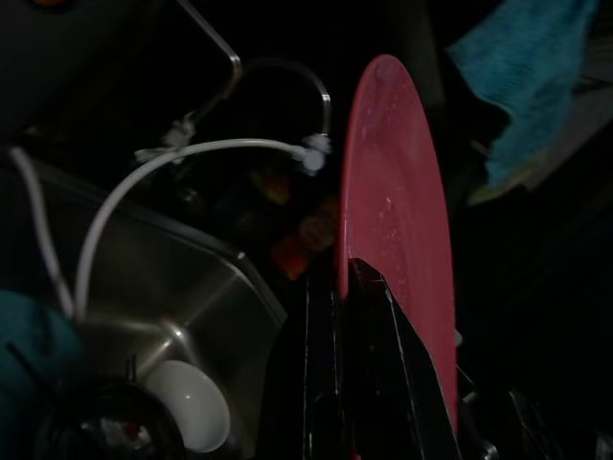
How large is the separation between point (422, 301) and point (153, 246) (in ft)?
1.556

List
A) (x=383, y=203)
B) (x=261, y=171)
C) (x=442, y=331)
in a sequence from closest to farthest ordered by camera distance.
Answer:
(x=383, y=203) < (x=442, y=331) < (x=261, y=171)

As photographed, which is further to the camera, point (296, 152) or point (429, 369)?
point (296, 152)

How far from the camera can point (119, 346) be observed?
2.013 feet

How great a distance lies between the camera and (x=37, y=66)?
346 millimetres

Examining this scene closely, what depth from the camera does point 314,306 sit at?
0.264ft

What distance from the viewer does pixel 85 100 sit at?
45.0cm

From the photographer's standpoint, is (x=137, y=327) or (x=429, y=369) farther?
(x=137, y=327)

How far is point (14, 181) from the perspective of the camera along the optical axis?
1.311 ft

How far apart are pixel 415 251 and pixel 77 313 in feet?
1.147

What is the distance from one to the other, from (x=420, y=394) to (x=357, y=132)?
7.1 cm

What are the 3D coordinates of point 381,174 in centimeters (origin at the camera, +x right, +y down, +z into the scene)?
(3.6, -2.4, 18.2)

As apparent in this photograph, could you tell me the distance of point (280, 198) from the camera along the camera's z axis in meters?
0.791

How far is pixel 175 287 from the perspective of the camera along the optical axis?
669 mm

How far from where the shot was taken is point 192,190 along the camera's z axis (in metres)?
0.712

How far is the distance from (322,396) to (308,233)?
0.749m

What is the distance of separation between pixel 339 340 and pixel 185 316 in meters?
0.684

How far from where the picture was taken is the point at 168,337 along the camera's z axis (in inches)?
27.39

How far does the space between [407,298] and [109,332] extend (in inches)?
22.01

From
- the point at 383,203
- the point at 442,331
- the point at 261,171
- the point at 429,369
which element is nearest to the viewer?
the point at 429,369

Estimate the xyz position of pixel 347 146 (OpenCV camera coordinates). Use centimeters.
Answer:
(1.1, -2.1, 10.1)

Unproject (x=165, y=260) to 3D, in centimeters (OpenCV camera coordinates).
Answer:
(-22.4, 5.6, 61.7)

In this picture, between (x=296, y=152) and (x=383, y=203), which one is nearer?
(x=383, y=203)
